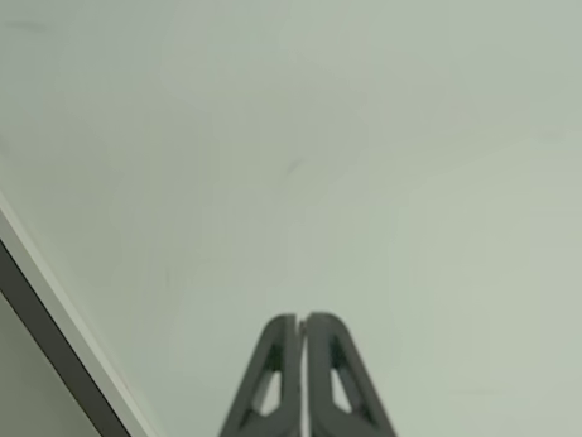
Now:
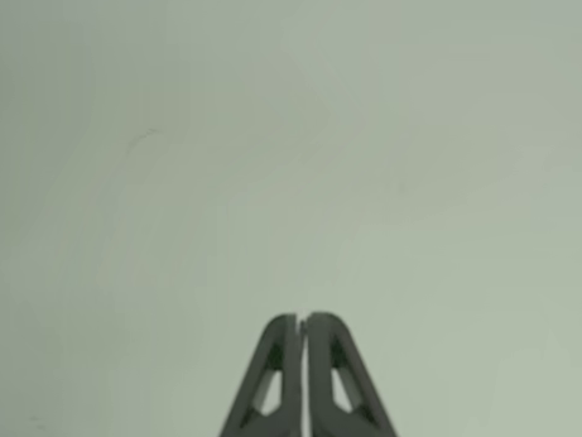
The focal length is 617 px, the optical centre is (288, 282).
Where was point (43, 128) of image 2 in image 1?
[203, 187]
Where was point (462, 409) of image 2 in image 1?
out of view
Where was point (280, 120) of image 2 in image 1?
[412, 109]
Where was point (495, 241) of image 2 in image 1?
out of view
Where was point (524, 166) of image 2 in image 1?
out of view
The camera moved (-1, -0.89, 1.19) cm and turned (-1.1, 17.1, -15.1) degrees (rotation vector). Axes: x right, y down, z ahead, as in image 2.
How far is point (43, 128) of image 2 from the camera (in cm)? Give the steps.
Same point in image 1: (203, 187)
Lens distortion: small
Corrected for the turn = (203, 187) rotated by (1.1, -17.1, 15.1) degrees = (36, 120)
Shift in y = 120 - 128 = -8 px, too small to triangulate
Depth ≈ 56.1 cm
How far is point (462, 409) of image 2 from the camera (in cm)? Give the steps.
Same point in image 1: out of view, so can't triangulate
Depth ≈ 72.7 cm
